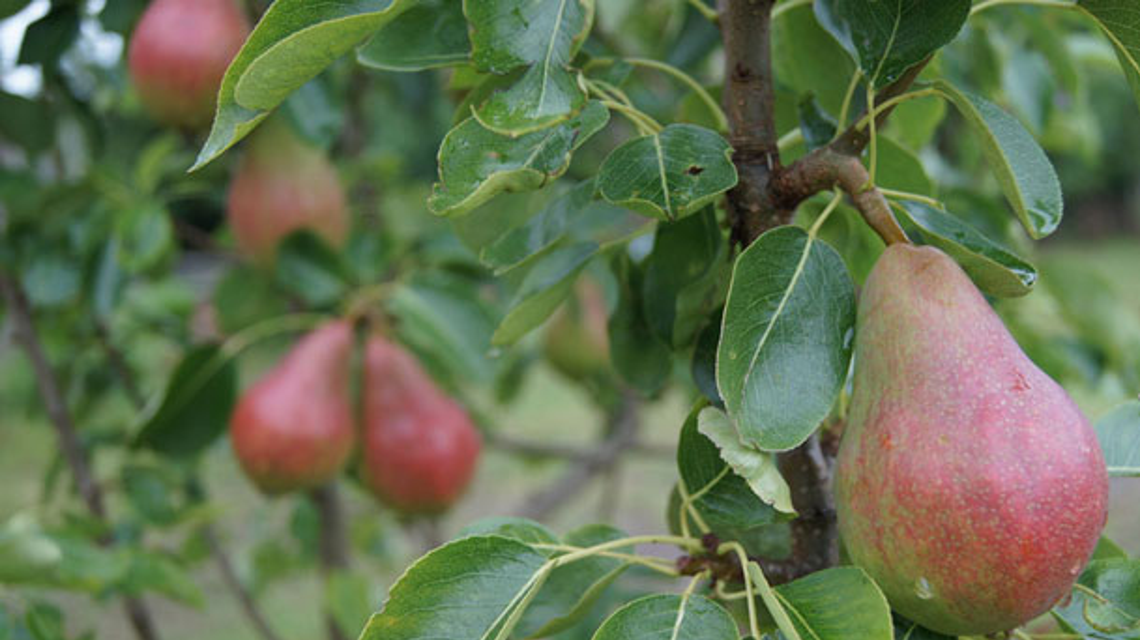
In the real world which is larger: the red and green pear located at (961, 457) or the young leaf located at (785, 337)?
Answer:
The red and green pear.
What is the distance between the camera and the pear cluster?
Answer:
866 millimeters.
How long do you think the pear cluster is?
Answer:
121 millimeters.
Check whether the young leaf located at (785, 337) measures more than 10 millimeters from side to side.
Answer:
Yes.
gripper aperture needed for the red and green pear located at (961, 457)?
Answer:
64 millimeters.
